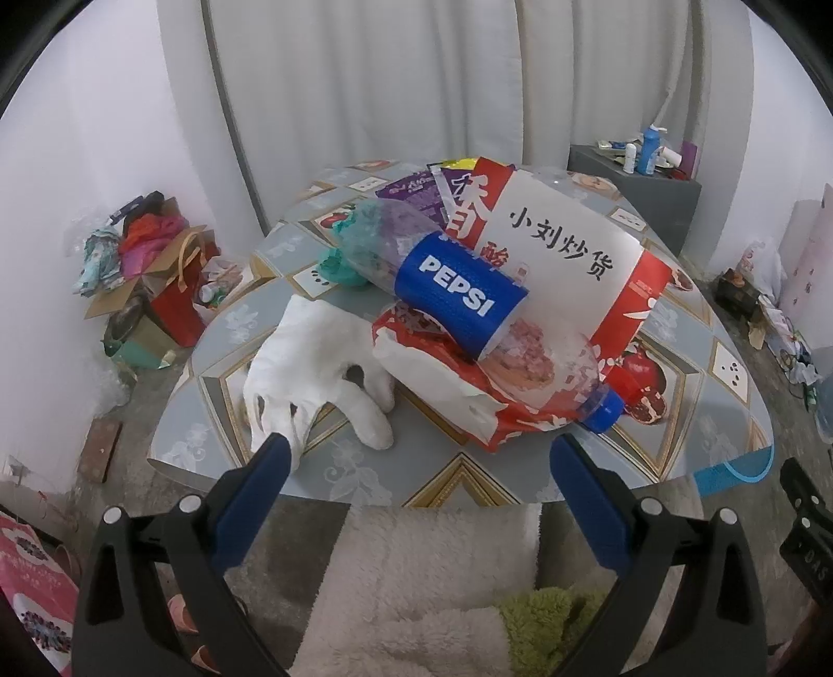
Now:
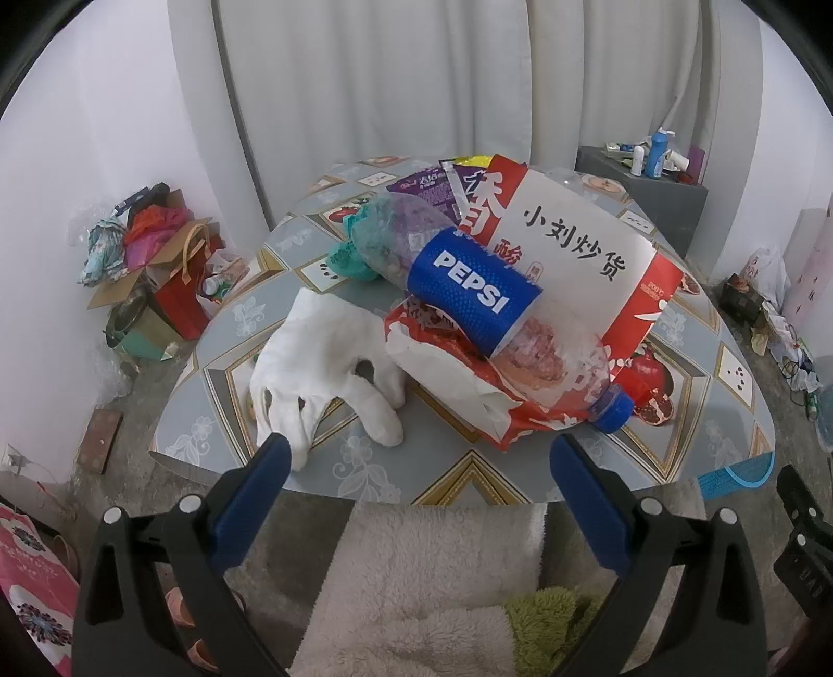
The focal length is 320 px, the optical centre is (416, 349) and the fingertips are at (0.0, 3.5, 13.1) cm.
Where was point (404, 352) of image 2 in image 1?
[390, 356]
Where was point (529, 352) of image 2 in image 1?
[518, 354]
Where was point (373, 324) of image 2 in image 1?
[362, 329]
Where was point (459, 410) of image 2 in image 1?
[446, 412]
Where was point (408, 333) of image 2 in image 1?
[395, 337]
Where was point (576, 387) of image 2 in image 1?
[566, 388]
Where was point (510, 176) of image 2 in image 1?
[496, 178]
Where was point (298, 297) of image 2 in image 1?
[289, 304]
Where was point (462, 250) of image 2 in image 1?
[447, 254]
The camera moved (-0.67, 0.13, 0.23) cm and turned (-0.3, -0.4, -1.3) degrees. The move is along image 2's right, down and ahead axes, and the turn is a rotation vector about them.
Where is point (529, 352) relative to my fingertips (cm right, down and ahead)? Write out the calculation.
Match in image 1: (518, 354)
Lens distortion: too large to triangulate
Depth ≈ 18.9 cm
Right of the camera ≈ 7.0 cm
Down from the camera ≈ 0.2 cm
From the fingertips = (right, down, depth) - fingertips = (7.0, 0.2, 18.9) - (0.0, 3.5, 13.1) = (7.0, -3.3, 5.8) cm
If I closed now, would that point be between the fingertips? no
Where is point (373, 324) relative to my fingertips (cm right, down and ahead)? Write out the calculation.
Match in image 1: (362, 329)
Lens distortion: small
With the camera's turn undone = (362, 329) rotated by (0.3, 0.4, 1.3) degrees = (365, 326)
Parallax in x = 365 - 373 = -8 px, too small to triangulate
Depth ≈ 26.2 cm
Right of the camera = (x - centre x) · depth / focal length = (373 - 416) · 26.2 / 320 = -3.5 cm
Down from the camera = (y - centre y) · depth / focal length = (324 - 349) · 26.2 / 320 = -2.0 cm
From the fingertips = (right, down, depth) - fingertips = (-3.5, -2.0, 26.2) - (0.0, 3.5, 13.1) = (-3.5, -5.5, 13.1) cm
If I closed now, would that point be between the fingertips? no
